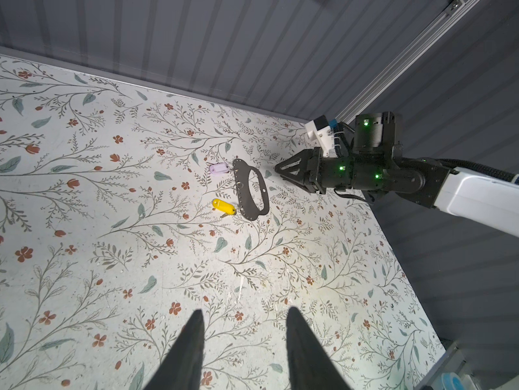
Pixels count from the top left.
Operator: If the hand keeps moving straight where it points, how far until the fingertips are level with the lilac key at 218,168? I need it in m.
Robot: Roughly 0.388m ahead of the tips.
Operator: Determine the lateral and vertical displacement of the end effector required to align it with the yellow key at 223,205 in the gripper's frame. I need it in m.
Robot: You'd move 0.041m to the left and 0.130m down.
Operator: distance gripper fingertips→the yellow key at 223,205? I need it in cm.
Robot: roughly 35.0cm
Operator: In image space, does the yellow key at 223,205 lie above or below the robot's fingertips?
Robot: The yellow key at 223,205 appears above the robot's fingertips in the photo.
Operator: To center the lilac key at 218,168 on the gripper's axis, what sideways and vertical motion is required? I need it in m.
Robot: Move 0.056m to the left and 0.080m down.
